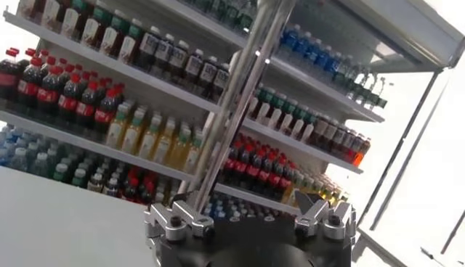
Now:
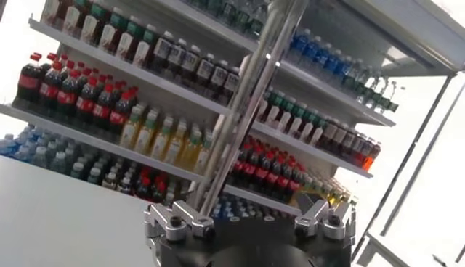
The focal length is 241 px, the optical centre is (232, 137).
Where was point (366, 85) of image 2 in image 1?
[356, 81]
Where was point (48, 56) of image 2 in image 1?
[26, 52]
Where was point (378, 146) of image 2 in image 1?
[367, 142]
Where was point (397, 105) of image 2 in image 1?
[385, 101]
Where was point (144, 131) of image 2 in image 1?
[131, 130]
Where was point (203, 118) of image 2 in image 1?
[193, 116]
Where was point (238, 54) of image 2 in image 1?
[227, 49]
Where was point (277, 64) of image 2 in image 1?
[267, 61]
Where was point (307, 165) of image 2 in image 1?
[298, 162]
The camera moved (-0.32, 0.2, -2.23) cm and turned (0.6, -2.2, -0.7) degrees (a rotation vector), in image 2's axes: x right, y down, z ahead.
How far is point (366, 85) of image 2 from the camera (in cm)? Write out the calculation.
In image 1: (356, 81)
Lens distortion: small
Without the rotation = (356, 81) rotated by (-0.6, 2.2, 0.7) degrees = (368, 84)
Disparity in x = 368 - 366 = 2 px, too small to triangulate
Estimated depth ≈ 142.9 cm
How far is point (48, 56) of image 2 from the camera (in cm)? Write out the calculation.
In image 1: (26, 52)
Lens distortion: small
Without the rotation = (26, 52) rotated by (-0.6, 2.2, 0.7) degrees = (43, 55)
Disparity in x = 43 - 48 = -5 px, too small to triangulate
Estimated depth ≈ 104.8 cm
